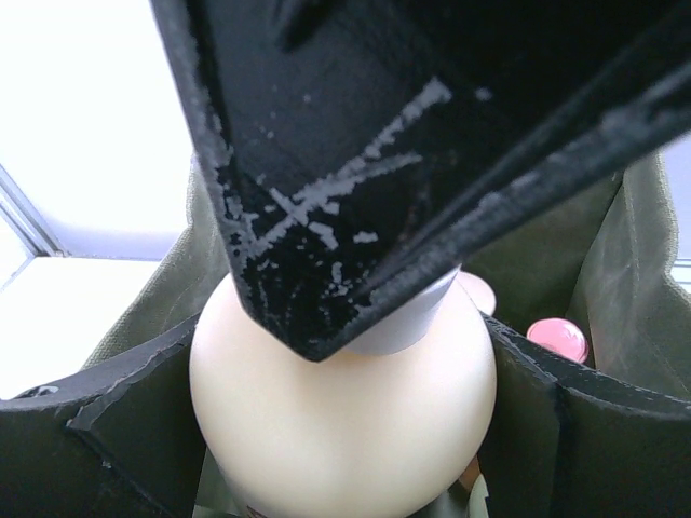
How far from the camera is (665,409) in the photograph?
6.1cm

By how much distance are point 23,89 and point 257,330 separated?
567 mm

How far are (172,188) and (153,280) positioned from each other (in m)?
0.439

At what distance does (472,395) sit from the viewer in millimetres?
93

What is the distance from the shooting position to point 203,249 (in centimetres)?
18.4

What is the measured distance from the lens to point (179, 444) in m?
0.105

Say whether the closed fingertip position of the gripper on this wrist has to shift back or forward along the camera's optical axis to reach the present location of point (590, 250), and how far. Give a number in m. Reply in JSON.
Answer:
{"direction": "forward", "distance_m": 0.095}

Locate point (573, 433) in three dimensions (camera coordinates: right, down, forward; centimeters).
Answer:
(4.0, 3.0, 7.3)

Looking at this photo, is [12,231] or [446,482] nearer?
[446,482]

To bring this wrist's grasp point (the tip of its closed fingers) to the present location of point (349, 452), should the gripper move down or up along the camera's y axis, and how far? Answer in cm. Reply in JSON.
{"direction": "down", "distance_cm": 1.8}

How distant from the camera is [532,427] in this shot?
90 mm

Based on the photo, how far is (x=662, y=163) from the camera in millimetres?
171

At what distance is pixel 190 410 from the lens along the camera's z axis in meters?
0.111

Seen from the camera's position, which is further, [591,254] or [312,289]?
[591,254]

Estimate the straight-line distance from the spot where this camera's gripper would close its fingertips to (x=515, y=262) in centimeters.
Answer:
18.2

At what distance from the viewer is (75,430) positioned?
6.5cm

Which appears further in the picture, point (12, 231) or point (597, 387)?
point (12, 231)

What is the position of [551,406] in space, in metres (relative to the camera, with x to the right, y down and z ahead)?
(0.040, 0.028, 0.081)

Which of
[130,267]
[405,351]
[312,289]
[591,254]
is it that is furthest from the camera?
[130,267]

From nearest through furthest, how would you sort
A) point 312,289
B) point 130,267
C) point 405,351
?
point 312,289
point 405,351
point 130,267

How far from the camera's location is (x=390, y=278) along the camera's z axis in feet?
0.187

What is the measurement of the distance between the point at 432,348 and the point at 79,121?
0.562 m

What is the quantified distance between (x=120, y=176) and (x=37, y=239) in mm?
218

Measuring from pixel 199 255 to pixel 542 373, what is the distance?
0.143 m

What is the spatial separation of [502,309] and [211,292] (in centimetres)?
22.0

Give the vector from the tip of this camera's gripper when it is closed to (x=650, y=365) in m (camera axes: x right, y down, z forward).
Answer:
(0.115, 0.021, 0.009)

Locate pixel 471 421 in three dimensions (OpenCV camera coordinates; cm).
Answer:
(2.7, 3.4, 9.2)
